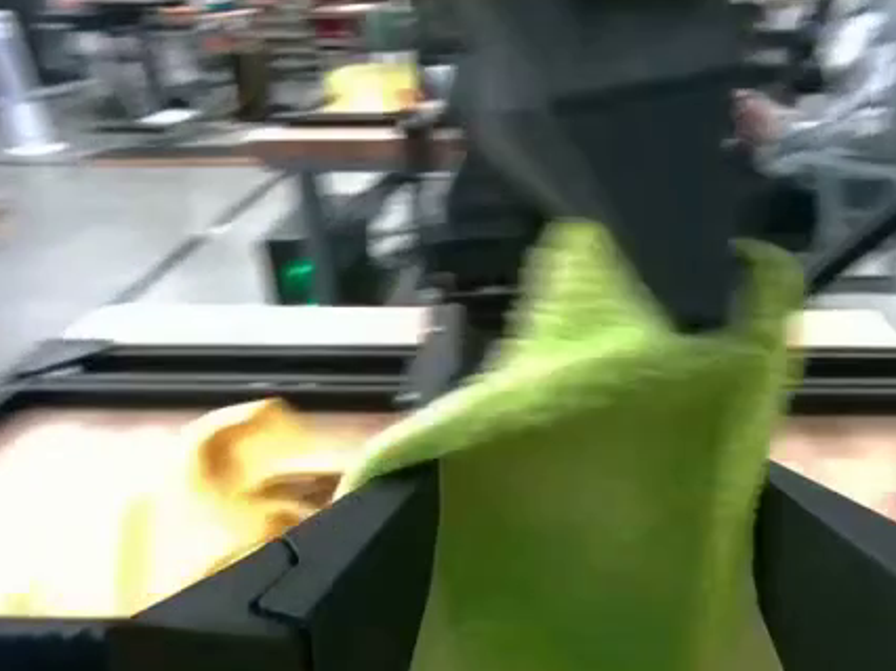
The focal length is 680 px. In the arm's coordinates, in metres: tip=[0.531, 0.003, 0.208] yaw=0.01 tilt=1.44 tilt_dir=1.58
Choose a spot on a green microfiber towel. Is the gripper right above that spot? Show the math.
Green microfiber towel: at (592, 638)
Where the gripper would land: (602, 491)
Error right in the image ≈ -0.002 m
Error up in the image ≈ -0.011 m
Image right, in the arm's axes = (cos(yaw), sin(yaw)) = (cos(0.01), sin(0.01)) = (1.000, 0.010)
Image up, in the arm's axes = (-sin(yaw), cos(yaw)) = (-0.010, 1.000)
Move = error right · image right + error up · image up = -0.002 · (1.000, 0.010) + (-0.011) · (-0.010, 1.000) = (-0.002, -0.011) m
Goal = tip + move = (0.531, 0.003) + (-0.002, -0.011) = (0.529, -0.008) m
Distance to move = √((-0.002)² + (-0.011)²) = 0.011 m
Lined up (within 0.02 m)? 0.011 < 0.02, so yes
